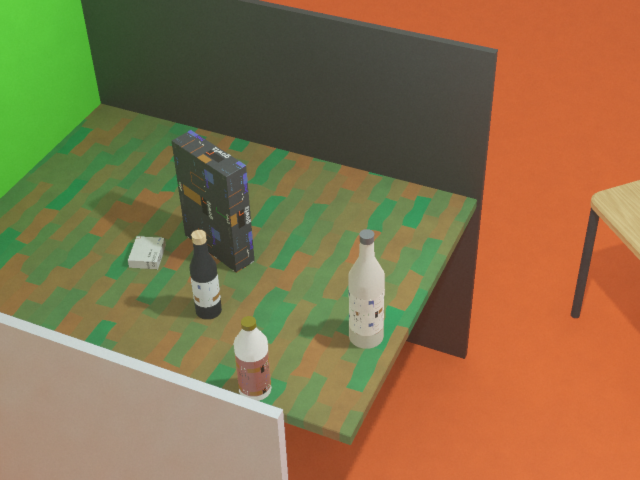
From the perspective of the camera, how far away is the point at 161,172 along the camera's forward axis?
2.800 m

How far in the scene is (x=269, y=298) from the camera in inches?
95.77

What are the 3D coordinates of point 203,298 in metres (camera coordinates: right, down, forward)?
(-0.260, 0.130, 2.341)

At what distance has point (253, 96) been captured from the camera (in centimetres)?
278.5

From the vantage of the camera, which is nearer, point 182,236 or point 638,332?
point 182,236

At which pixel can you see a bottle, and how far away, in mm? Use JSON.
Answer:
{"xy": [366, 296], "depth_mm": 2202}

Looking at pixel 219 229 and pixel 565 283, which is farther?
pixel 565 283

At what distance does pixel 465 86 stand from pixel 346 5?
2289mm

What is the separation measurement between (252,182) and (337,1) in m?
2.149

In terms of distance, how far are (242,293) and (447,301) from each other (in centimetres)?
74.5

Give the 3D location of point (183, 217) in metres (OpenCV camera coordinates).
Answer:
(-0.333, -0.055, 2.562)

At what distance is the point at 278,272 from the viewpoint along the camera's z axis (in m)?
2.498

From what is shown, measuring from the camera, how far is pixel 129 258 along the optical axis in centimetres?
251.0

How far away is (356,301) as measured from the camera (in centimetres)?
222.2

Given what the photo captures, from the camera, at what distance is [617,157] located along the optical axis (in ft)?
12.418

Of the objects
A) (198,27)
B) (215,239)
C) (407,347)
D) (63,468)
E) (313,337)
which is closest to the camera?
(63,468)

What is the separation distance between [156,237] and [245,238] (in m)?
0.247

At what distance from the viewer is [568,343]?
3.116 meters
